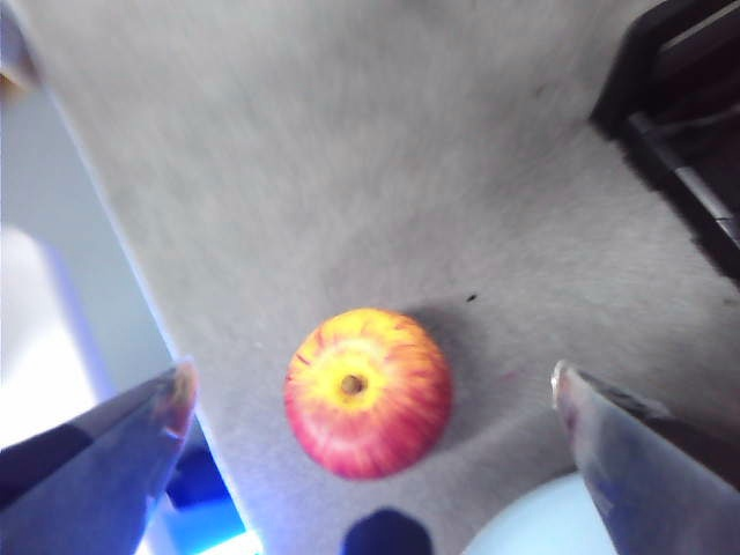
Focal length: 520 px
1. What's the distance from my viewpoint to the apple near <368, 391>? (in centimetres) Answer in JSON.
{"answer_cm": 20}
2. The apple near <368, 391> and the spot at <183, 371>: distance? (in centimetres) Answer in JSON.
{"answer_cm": 9}
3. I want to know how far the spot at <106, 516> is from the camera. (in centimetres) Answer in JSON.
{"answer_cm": 9}
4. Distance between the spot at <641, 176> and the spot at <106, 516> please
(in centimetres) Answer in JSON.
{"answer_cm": 27}
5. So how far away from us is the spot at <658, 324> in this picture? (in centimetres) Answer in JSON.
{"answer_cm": 25}
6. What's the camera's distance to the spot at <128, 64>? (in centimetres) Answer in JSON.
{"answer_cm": 34}
